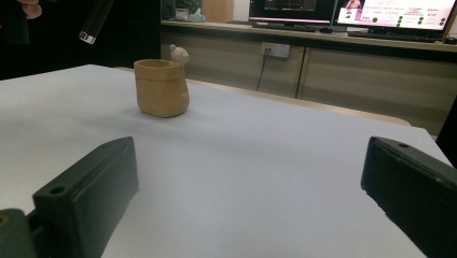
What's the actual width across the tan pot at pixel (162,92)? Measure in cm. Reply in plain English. The tan pot at pixel (162,92) has a width of 7.5 cm.
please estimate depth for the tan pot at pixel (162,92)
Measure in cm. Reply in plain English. The depth of the tan pot at pixel (162,92) is 35.1 cm.
